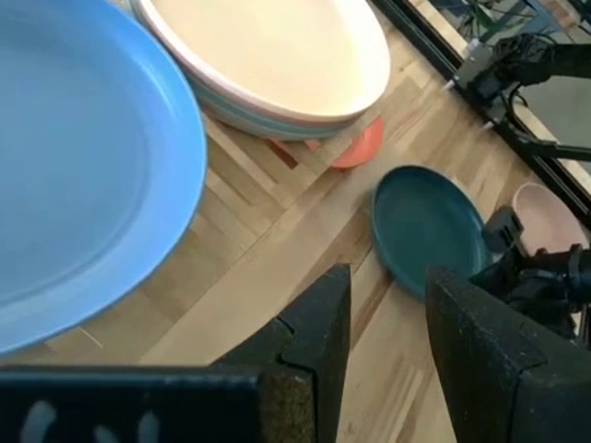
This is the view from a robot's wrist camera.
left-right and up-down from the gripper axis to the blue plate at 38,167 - 155 millimetres to the left, 8 millimetres up
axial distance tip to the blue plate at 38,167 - 90 millimetres
